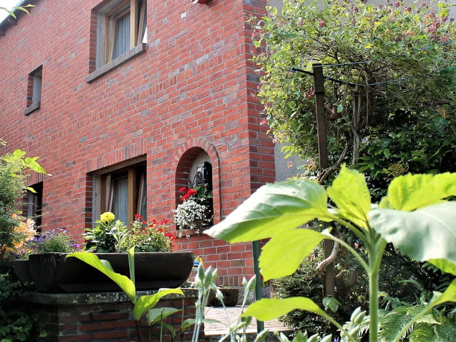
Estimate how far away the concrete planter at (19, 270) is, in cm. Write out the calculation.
Endpoints: (21, 259), (21, 283)
Actual size ≈ 15.6 cm
Size in the image = 283 - 259 = 24 px
Focal length ≈ 570 px
Distance = focal length × actual size / size in the image = 570 × 15.6 / 24 = 370.5 cm
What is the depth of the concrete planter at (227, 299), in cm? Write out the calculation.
Endpoints: (208, 297), (238, 296)
Actual size ≈ 29.1 cm
Size in the image = √((238 - 208)² + (297 - 296)²) = 30 px
Distance = focal length × actual size / size in the image = 570 × 29.1 / 30 = 552.9 cm
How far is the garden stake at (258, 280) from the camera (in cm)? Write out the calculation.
Endpoints: (255, 240), (261, 331)
Actual size ≈ 19.5 cm
Size in the image = √((261 - 255)² + (331 - 240)²) = 91 px
Distance = focal length × actual size / size in the image = 570 × 19.5 / 91 = 122.1 cm
